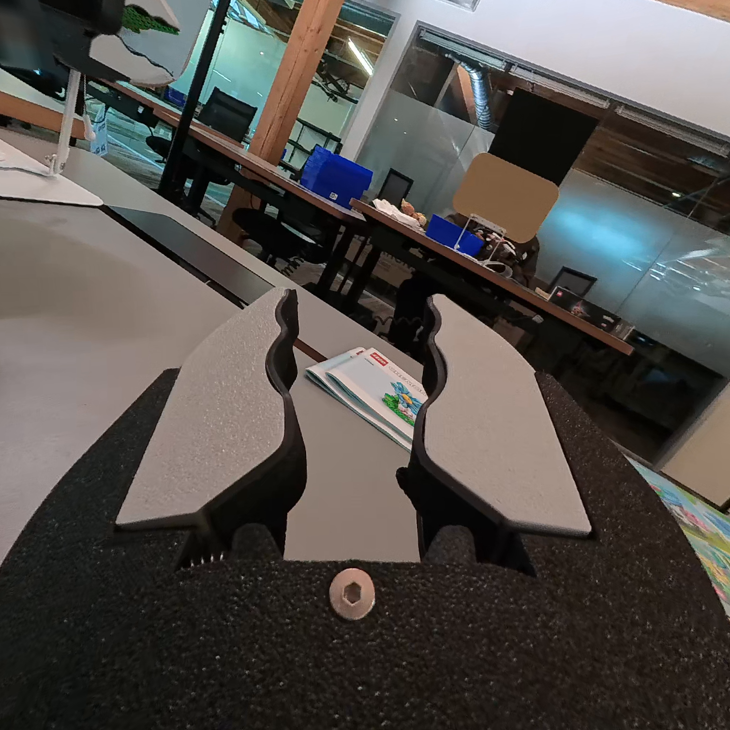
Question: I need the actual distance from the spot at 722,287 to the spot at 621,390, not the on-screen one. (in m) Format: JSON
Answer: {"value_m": 1.08}

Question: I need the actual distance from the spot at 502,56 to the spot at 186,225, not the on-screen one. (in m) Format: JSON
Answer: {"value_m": 3.81}

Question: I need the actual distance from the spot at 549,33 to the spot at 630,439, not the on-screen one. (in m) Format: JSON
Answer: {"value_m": 3.51}

